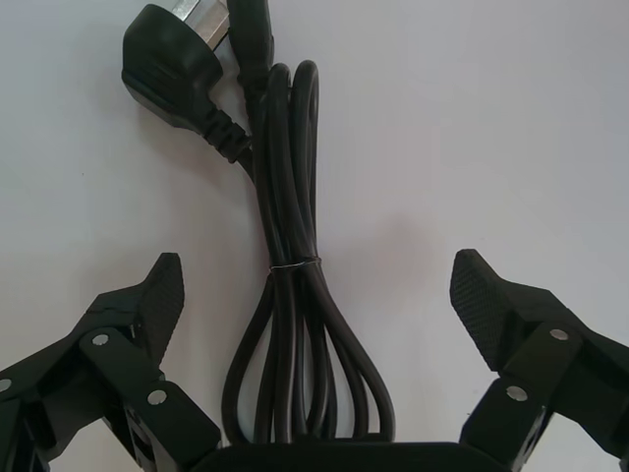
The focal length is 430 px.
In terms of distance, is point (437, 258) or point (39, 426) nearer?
point (39, 426)

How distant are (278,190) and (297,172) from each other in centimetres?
1.1

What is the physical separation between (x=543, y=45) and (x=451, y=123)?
6.6cm

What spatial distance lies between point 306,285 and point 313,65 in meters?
0.081

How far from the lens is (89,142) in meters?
0.157

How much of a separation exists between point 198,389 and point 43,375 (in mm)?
88

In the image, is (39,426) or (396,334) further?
(396,334)

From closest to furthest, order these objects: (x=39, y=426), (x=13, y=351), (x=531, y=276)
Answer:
(x=39, y=426) → (x=13, y=351) → (x=531, y=276)

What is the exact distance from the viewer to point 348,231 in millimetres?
181

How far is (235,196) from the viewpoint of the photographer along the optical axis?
0.172 m

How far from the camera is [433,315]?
0.192m

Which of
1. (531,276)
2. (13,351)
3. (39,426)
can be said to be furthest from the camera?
(531,276)

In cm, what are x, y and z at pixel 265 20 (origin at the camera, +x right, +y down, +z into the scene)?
(-1.7, -7.6, 15.1)

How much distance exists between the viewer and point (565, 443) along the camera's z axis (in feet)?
0.675

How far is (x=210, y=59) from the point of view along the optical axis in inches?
5.76

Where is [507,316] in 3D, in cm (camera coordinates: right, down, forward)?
(5.1, 2.1, 11.5)

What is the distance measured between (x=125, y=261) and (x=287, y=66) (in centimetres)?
9.5

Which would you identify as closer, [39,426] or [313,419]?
[39,426]

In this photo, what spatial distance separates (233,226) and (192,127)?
42mm

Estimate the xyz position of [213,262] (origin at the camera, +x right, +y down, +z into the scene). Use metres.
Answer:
(-0.040, 0.010, 0.169)

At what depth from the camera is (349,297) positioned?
182 millimetres

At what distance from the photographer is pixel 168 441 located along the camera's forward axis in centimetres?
7.0

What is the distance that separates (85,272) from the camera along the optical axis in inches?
6.13
